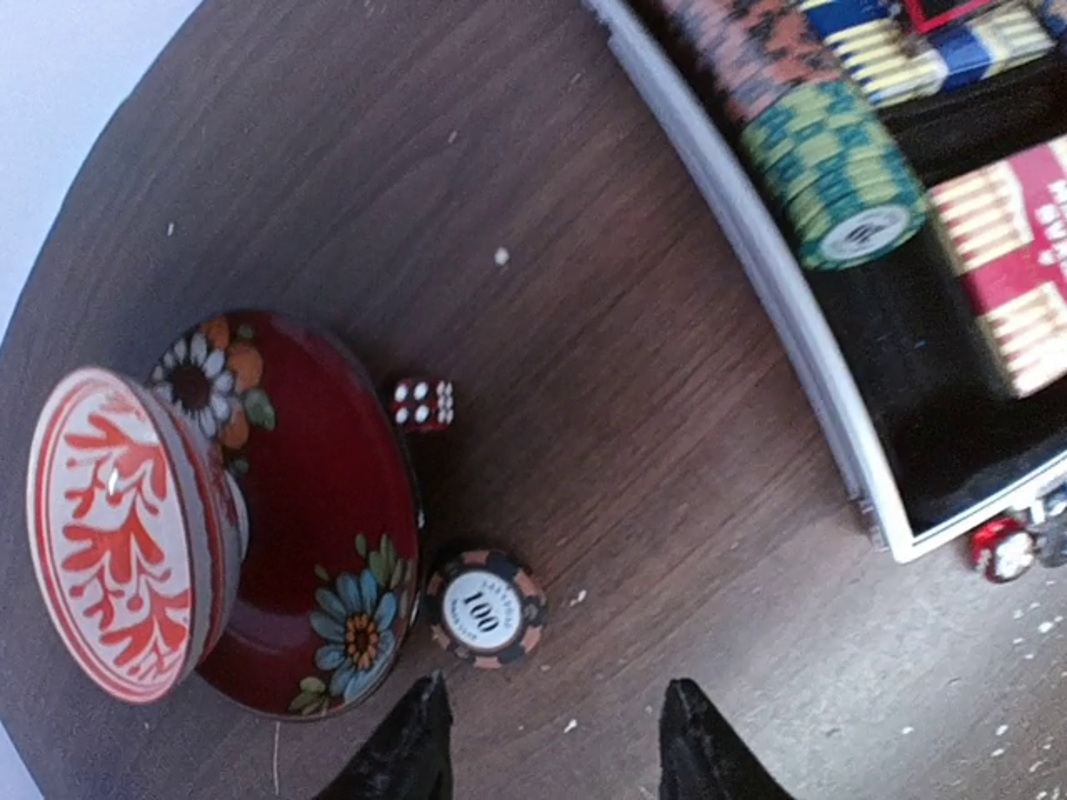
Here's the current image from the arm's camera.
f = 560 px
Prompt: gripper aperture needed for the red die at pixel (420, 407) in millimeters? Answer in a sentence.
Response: The width across the red die at pixel (420, 407) works out to 20 millimeters.

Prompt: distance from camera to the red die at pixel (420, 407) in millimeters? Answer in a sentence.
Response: The red die at pixel (420, 407) has a depth from the camera of 169 millimeters.

